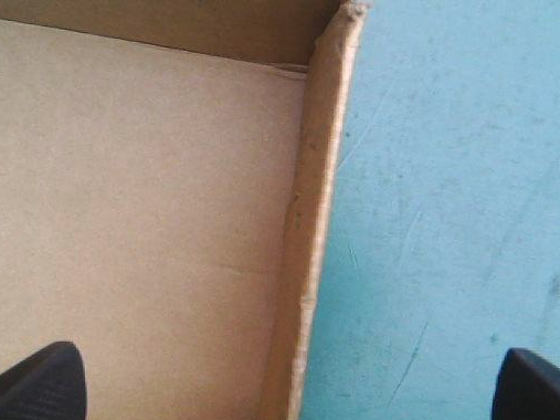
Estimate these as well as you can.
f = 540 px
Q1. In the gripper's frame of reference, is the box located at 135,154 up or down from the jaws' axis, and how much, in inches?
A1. 0.8 in up.

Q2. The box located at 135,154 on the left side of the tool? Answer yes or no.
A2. Yes

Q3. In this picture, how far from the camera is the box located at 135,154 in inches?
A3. 9.8 in.

